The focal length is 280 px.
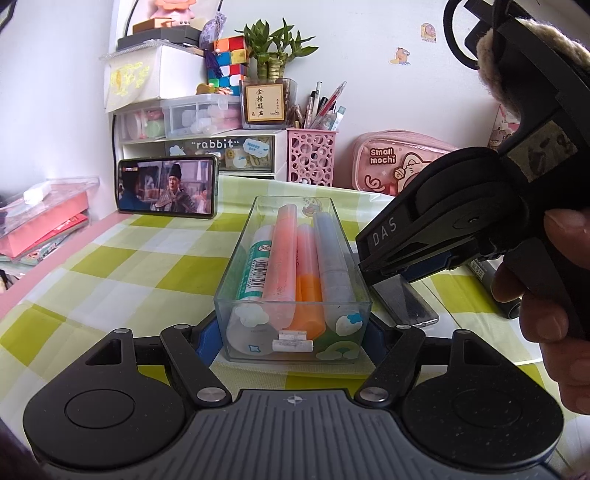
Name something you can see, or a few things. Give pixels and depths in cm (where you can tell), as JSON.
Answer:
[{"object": "clear box", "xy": [254, 236]}, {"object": "pink pen cup", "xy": [312, 157], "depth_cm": 39.0}, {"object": "green-and-white checked cloth", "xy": [122, 269], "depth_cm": 21.1}, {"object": "glue stick", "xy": [254, 262], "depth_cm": 16.0}, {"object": "phone", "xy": [168, 184], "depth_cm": 30.9}]

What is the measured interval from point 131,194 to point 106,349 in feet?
1.022

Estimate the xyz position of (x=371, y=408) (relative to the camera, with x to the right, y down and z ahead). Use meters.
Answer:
(0.018, 0.037, 0.055)

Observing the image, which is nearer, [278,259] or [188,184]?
[278,259]

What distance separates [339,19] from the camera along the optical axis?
1.073 ft

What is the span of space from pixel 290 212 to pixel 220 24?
35.4 cm

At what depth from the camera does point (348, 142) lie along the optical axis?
42.6cm

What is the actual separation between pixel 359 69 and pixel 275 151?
22.8 cm

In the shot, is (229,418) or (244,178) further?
(244,178)

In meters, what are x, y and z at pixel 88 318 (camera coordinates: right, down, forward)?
(-0.146, 0.049, 0.151)

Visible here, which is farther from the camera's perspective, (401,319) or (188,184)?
(188,184)

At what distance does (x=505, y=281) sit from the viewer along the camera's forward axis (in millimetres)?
97

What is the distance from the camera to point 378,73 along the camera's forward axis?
0.366 m

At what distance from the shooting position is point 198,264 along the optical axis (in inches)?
8.84

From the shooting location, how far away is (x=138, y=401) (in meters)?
0.051

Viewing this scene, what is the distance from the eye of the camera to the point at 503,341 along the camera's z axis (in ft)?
0.462

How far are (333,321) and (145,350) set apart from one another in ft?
0.257

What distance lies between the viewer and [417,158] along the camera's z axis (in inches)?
13.43
